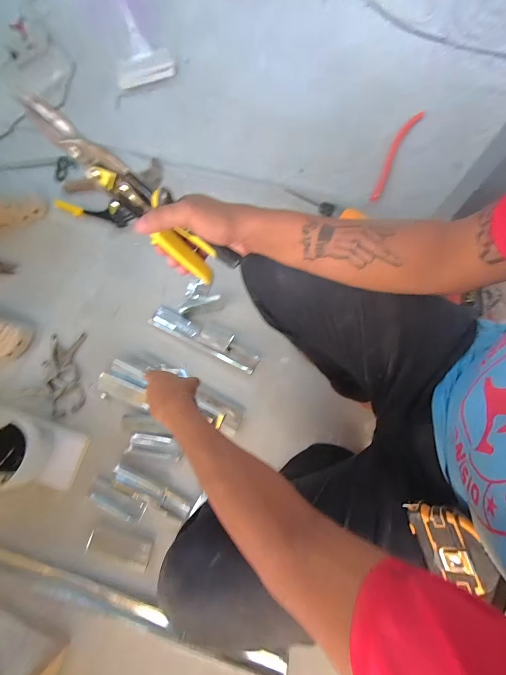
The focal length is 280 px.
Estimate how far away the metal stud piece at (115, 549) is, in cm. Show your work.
Opposite edges: (89, 536), (150, 557)
True span ≈ 14.5 cm
Apparent span = √((150 − 89)² + (557 − 536)²) = 65 px
Depth = focal length × true span ÷ apparent span = 280 × 14.5 ÷ 65 = 62.5 cm
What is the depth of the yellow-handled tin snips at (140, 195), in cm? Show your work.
Opposite edges: (20, 100), (239, 264)
True span ≈ 29.5 cm
Apparent span = √((239 − 20)² + (264 − 100)²) = 274 px
Depth = focal length × true span ÷ apparent span = 280 × 29.5 ÷ 274 = 30.1 cm
